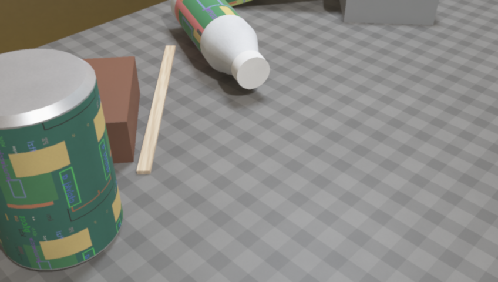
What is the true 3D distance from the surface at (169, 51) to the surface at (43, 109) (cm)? 27.9 cm
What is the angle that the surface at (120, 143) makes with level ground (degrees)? 90°
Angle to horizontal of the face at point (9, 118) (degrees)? 43°
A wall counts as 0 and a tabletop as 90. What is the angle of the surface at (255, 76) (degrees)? 0°
